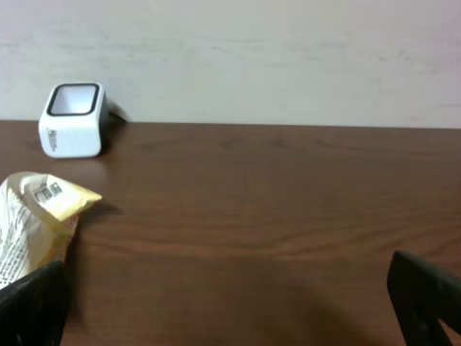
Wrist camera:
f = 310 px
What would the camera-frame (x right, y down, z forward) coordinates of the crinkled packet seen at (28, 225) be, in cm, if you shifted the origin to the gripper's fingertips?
(-15.7, 0.9, 15.6)

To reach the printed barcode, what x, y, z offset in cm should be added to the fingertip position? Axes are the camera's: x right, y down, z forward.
(-17.9, -1.3, 22.2)

